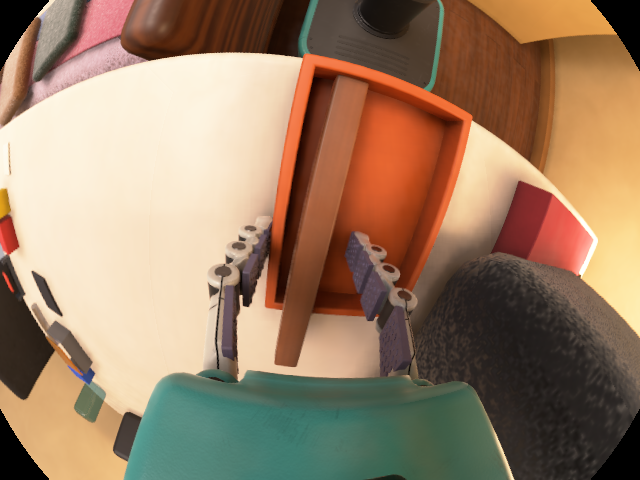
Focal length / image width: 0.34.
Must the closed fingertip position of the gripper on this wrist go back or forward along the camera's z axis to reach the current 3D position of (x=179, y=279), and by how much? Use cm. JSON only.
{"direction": "forward", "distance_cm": 3.2}

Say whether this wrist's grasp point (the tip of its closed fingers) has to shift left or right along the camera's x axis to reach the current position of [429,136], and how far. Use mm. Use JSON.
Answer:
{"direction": "right", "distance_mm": 87}

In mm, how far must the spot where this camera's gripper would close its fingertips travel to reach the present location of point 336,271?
42

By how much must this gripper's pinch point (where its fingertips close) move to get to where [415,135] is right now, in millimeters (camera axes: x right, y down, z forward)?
(75, -82, -14)

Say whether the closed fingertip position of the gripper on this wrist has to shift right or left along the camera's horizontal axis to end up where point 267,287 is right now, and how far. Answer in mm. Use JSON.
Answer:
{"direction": "left", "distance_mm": 33}

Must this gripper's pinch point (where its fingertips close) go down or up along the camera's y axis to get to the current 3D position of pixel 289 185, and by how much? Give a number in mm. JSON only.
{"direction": "up", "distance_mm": 38}

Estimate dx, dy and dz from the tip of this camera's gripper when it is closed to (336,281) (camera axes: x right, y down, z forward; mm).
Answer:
(20, 30, 35)

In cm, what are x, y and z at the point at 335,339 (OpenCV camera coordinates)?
(1.8, 11.4, 23.2)

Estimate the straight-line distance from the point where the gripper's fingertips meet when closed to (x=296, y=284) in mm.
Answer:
27

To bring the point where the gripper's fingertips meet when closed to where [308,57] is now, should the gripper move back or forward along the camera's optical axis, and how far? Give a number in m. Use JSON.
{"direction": "back", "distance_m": 0.058}

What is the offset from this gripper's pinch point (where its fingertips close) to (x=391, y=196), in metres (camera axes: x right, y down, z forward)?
(0.059, -0.039, 0.006)

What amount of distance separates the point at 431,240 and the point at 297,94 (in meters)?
0.134

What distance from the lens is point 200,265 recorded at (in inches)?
6.94

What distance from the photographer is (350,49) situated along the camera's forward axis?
1.575 feet

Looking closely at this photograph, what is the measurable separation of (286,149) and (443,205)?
4.44 inches

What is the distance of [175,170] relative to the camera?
0.138m

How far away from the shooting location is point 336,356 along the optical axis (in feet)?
0.817

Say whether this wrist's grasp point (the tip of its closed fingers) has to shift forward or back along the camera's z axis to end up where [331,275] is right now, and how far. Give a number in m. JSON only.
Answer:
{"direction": "forward", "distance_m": 0.032}

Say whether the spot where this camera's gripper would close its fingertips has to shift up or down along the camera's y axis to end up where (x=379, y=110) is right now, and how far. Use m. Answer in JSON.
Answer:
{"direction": "up", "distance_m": 0.094}

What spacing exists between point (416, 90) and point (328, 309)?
0.170 m
